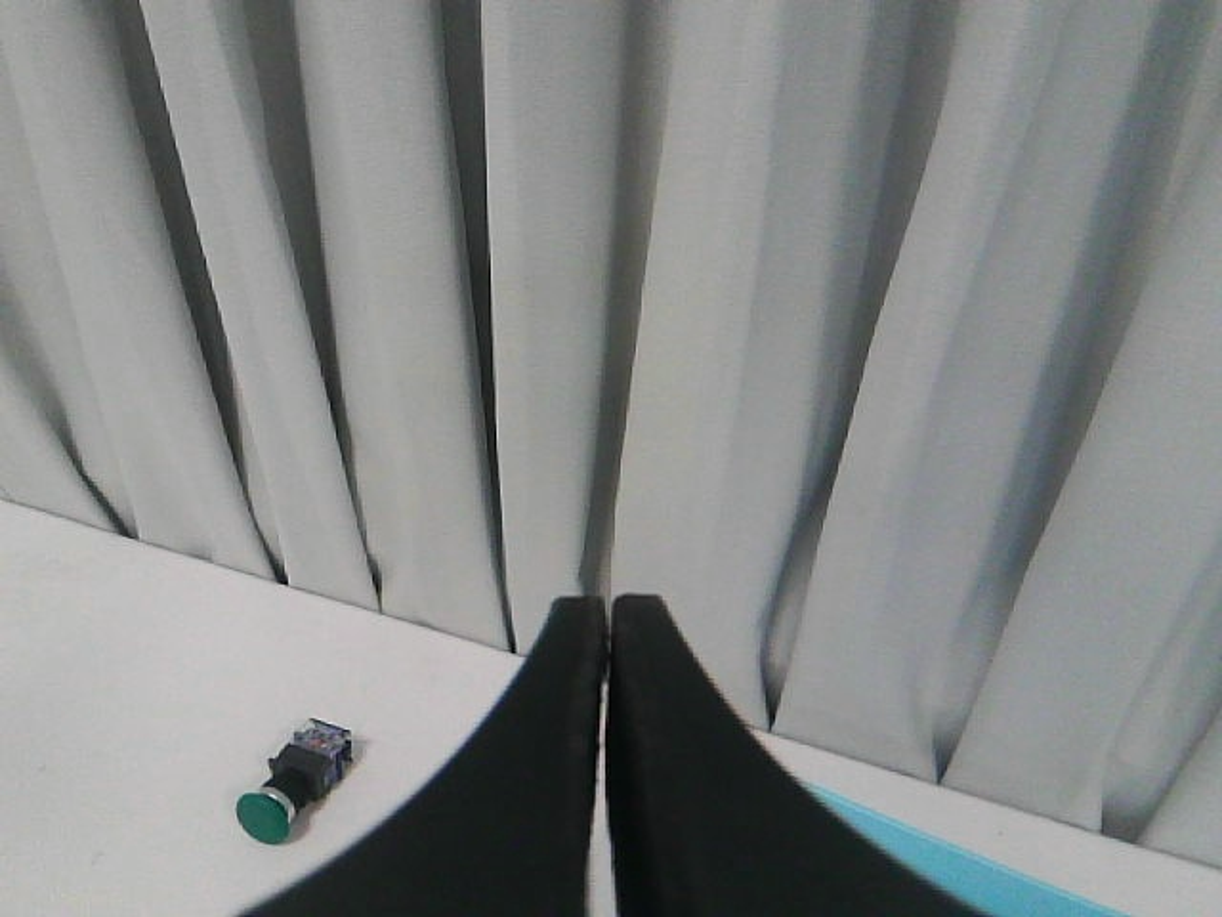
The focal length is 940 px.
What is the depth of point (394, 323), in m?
0.588
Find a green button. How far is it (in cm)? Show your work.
Position in the image: (264, 820)
Edge pixels: (239, 818), (287, 818)
Span in pixels = 287 - 239 = 48 px
True span ~ 3.1 cm
Depth = focal length * true span / span in pixels = 940 * 3.1 / 48 = 60.7 cm
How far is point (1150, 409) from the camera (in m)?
0.455
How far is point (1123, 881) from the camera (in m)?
0.593
